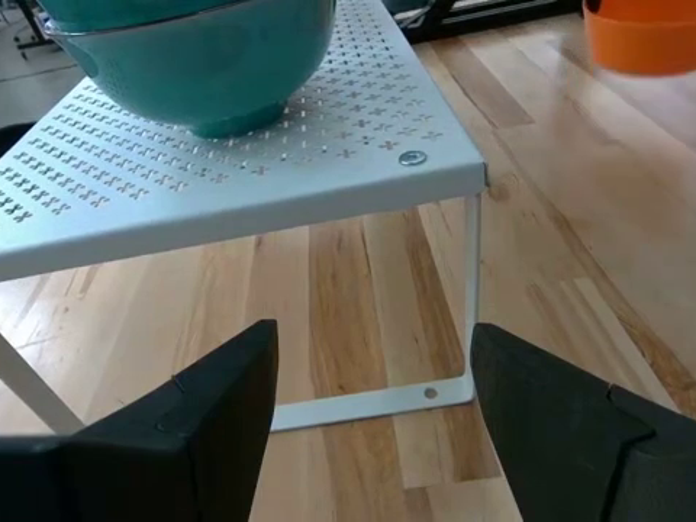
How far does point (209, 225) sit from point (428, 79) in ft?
0.391

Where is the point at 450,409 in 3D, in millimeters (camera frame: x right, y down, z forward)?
(52, 76, 238)

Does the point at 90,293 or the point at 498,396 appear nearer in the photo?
the point at 498,396

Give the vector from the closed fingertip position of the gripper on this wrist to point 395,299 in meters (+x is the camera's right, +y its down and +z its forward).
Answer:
(0.021, 0.005, 0.194)

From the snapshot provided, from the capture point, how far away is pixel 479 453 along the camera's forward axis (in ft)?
0.718

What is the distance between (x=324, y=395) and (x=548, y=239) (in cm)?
18.6

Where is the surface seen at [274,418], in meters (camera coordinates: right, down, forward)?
(-0.040, 0.085, 0.251)

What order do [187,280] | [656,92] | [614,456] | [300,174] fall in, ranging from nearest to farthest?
[614,456] → [300,174] → [187,280] → [656,92]

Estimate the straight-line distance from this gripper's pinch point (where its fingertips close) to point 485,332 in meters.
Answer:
0.023

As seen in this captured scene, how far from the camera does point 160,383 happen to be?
28.2 cm

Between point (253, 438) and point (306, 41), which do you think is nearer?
point (253, 438)

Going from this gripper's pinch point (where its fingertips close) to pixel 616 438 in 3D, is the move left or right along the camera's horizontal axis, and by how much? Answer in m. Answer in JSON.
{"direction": "right", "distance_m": 0.027}

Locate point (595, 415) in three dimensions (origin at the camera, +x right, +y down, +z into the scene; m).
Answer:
(0.035, 0.022, 0.066)

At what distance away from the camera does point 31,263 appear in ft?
0.533

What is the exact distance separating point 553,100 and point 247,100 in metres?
0.404

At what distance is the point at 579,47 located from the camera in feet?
1.883

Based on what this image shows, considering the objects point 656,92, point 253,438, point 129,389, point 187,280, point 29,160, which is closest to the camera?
point 253,438

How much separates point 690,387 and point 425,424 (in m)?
0.128

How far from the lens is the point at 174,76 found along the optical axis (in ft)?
0.517

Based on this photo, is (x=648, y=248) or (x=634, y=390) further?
(x=648, y=248)

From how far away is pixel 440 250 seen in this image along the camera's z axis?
1.093 ft

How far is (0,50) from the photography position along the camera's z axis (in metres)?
4.853

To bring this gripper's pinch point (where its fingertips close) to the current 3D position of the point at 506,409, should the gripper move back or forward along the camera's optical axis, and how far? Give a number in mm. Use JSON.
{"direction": "back", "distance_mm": 20}

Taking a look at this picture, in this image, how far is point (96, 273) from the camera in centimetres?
38.2

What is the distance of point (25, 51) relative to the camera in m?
4.676

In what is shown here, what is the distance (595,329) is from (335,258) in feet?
0.568

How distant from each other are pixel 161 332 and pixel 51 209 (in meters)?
0.153
